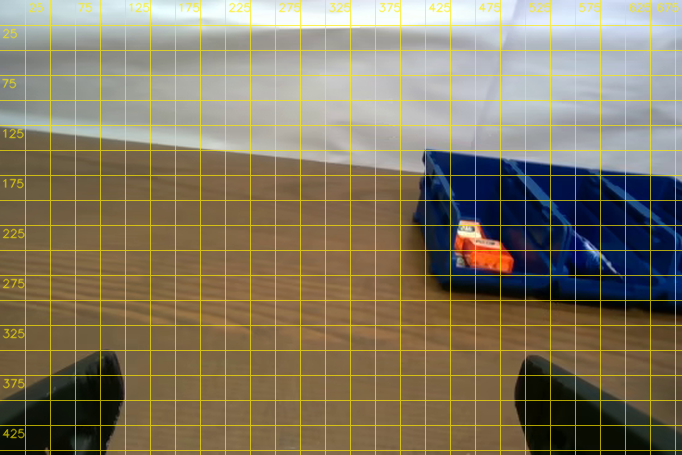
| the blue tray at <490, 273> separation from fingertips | 12.3 inches |
